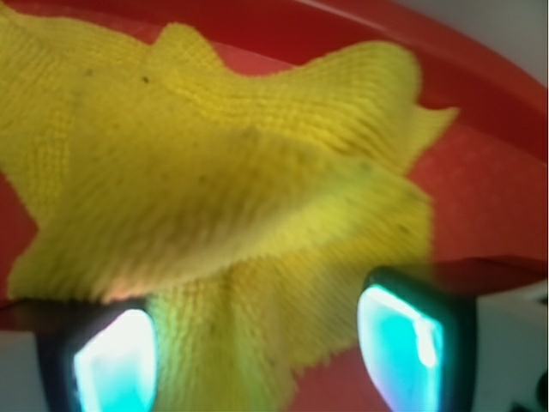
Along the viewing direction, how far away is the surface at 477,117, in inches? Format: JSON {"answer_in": 3.3}
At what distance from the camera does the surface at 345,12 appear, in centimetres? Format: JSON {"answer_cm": 7.0}
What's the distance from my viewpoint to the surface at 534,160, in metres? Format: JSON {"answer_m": 0.092}
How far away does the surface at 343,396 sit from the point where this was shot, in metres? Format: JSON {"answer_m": 0.077}
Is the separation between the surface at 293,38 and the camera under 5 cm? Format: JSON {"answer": false}
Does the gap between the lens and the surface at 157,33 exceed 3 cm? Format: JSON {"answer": true}
